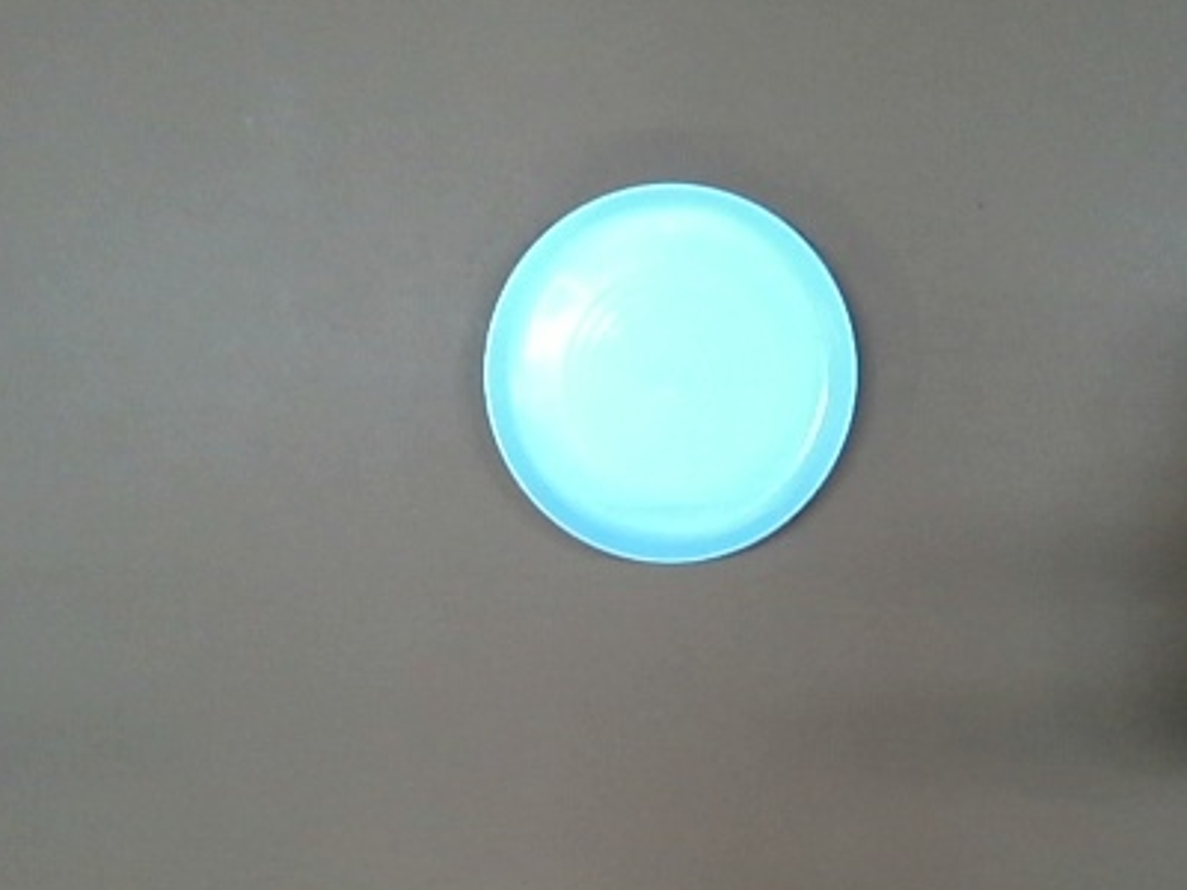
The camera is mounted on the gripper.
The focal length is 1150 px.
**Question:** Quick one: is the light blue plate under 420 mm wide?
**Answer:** yes

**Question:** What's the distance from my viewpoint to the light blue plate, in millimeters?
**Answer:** 580

